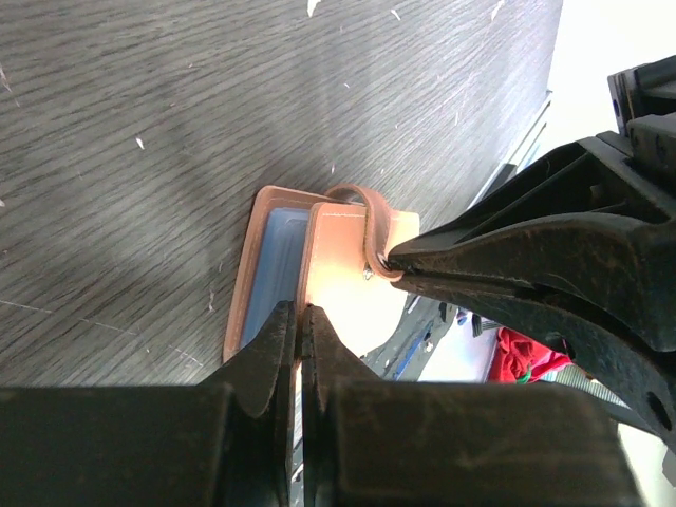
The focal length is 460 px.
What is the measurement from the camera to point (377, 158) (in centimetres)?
22.5

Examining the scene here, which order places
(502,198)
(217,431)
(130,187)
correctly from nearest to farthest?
(217,431) < (130,187) < (502,198)

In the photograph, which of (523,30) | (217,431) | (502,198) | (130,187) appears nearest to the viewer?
(217,431)

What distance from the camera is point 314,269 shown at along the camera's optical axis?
0.144 meters

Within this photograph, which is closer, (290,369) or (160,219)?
(290,369)

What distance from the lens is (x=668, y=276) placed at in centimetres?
7.9

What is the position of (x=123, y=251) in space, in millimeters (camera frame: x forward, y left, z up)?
(111, 54, 0)

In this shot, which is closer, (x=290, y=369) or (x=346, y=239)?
(x=290, y=369)

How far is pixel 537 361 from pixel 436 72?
70.1 cm

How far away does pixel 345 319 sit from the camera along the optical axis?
0.577ft

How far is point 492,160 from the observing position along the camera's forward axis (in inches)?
17.45

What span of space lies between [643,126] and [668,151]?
0.046 feet

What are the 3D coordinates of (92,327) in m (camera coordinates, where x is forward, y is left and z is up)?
(0.109, 0.061, -0.019)

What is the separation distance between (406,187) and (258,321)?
0.145 metres

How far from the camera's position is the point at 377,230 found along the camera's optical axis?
178 millimetres

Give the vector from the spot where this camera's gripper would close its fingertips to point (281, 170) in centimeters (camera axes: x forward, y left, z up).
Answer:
(1.2, 0.6, 4.8)

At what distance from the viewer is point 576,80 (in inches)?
24.33

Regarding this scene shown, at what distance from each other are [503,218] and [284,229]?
74mm

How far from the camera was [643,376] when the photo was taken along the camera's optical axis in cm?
9.5

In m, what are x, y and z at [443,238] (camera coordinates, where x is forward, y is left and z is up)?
(0.170, -0.038, 0.006)

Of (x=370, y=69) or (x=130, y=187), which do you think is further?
(x=370, y=69)

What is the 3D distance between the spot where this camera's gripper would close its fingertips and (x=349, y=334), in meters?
0.041

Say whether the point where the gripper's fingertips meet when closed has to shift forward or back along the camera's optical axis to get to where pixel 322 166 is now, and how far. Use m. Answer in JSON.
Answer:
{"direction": "forward", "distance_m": 0.034}

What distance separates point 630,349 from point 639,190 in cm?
3.2

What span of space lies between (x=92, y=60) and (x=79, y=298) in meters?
0.054

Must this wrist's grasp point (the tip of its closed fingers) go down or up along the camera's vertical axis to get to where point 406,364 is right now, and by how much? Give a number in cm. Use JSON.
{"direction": "down", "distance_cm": 6.5}

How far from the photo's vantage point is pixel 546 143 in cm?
68.6
